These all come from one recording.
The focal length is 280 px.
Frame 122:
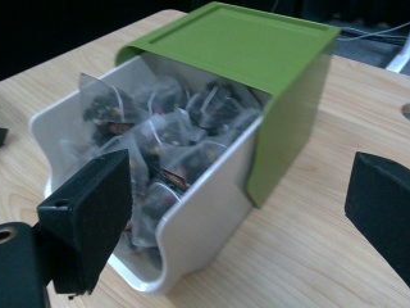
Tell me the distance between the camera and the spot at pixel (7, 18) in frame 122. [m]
0.731

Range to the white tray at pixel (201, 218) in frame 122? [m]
0.170

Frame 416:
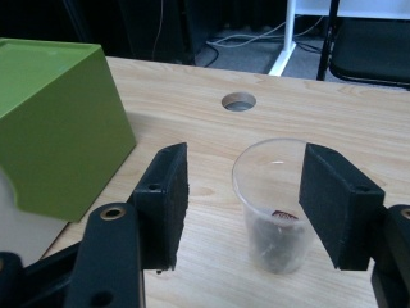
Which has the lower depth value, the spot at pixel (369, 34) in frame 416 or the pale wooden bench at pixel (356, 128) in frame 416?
pale wooden bench at pixel (356, 128) in frame 416

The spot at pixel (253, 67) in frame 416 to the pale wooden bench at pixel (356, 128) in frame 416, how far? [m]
1.455

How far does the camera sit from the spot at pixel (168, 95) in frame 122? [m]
0.228

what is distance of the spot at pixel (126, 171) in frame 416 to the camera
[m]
0.325

